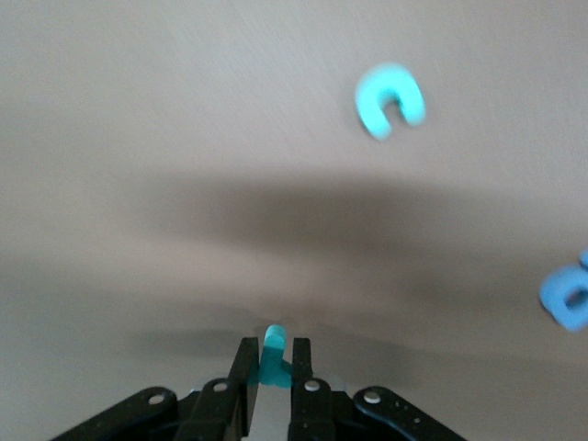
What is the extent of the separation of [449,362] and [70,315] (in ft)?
0.617

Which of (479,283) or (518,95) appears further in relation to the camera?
(479,283)

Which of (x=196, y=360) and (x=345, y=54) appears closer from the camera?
(x=345, y=54)

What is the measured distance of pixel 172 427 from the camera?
106mm

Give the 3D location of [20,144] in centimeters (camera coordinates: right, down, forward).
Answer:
(-12.1, -3.5, 15.5)

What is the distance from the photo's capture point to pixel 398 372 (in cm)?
17.6

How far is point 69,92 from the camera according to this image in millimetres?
149

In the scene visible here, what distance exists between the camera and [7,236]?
6.51 inches

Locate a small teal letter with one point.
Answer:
(273,353)

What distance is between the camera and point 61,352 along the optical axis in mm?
180

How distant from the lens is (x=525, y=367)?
172mm

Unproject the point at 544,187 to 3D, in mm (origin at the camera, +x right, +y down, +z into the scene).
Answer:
(106, -16, 151)

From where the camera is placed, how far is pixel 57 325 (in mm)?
176

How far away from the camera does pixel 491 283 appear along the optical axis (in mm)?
162

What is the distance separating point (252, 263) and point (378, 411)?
84mm

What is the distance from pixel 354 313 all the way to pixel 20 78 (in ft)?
0.582

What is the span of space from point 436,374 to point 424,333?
2.4cm
